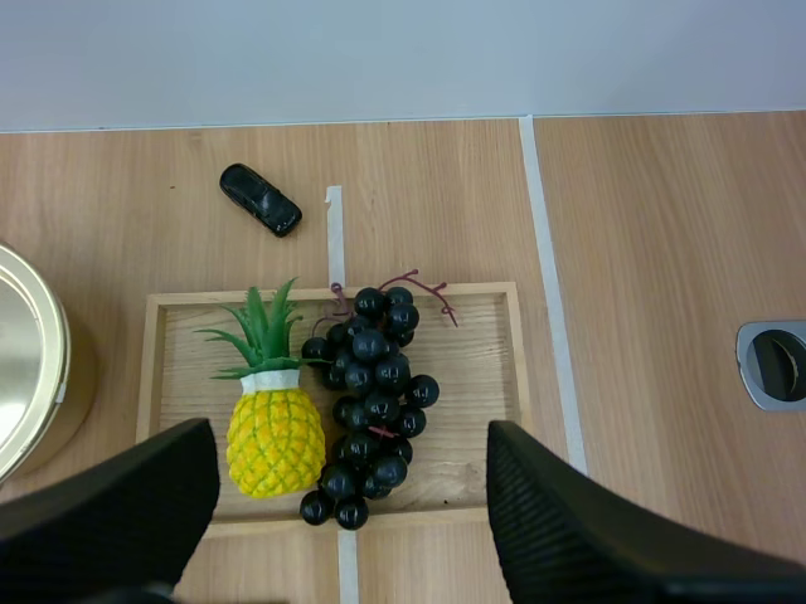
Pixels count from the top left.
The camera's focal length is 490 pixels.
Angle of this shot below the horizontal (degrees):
75
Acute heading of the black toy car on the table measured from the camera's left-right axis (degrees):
37
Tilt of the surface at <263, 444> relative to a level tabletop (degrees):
5
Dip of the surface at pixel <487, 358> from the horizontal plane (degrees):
0
